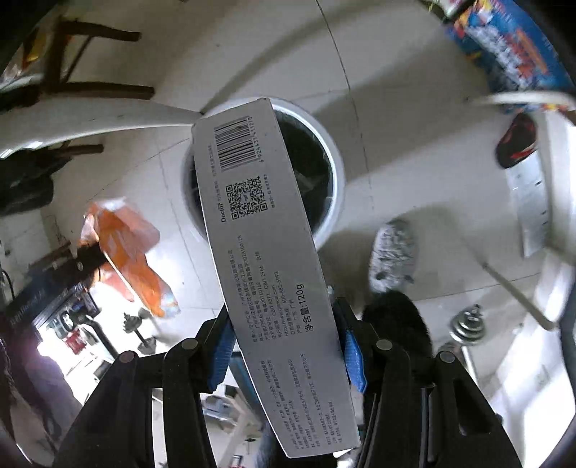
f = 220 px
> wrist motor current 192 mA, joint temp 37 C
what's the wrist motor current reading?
The wrist motor current is 192 mA.
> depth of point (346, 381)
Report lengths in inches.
3.6
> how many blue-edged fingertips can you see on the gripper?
There are two.
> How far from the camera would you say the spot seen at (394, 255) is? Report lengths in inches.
18.9
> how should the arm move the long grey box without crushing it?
Grip it lightly by its long sides and keep it steady, since it looks like a thin carton.
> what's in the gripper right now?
It's holding a long grey box with printed text on it.
